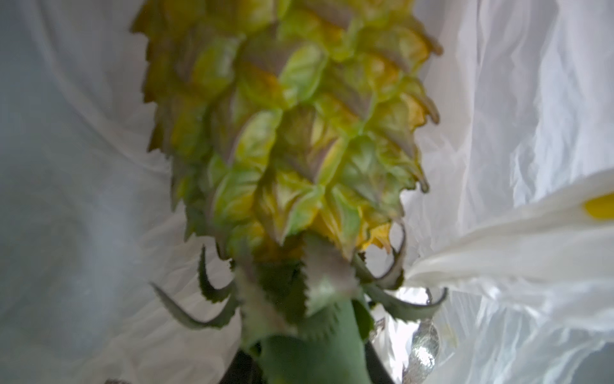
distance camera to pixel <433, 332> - 0.200 metres
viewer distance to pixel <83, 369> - 0.153 metres
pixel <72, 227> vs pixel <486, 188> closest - pixel <72, 227>
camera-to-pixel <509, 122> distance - 0.203 metres
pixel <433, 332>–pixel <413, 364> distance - 0.033 metres
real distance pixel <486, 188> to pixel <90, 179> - 0.320 metres
